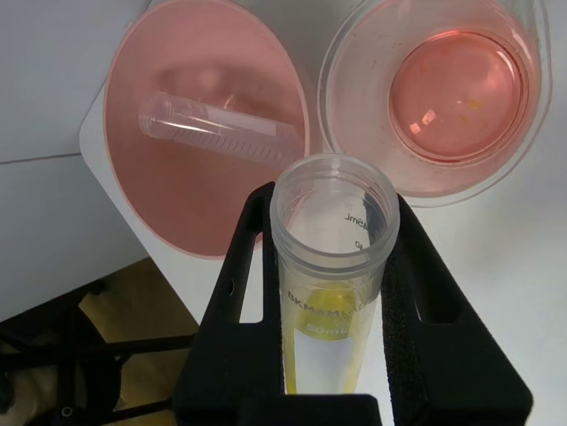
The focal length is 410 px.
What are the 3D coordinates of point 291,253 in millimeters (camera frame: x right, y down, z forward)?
(2, 10, 99)

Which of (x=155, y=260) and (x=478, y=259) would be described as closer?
(x=478, y=259)

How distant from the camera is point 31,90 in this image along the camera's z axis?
0.313m

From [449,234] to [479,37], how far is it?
0.381 ft

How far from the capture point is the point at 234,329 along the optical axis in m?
0.078

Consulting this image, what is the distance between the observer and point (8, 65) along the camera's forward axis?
283mm

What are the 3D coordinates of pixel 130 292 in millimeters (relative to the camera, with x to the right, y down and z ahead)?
(-624, 322, 1663)

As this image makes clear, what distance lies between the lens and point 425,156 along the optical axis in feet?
0.829

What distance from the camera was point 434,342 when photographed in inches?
2.87

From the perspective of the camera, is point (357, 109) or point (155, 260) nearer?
point (357, 109)

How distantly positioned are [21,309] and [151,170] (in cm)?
54.5

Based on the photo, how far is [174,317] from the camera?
5.158 ft

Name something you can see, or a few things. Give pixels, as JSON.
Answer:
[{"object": "clear tube without liquid", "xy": [218, 130]}, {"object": "beaker", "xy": [360, 103]}]

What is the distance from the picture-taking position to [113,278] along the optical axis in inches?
66.83

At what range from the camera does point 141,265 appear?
1.589 meters

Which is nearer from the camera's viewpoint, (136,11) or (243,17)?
(243,17)

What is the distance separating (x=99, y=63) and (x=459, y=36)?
0.278m

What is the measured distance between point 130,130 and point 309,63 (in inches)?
5.17
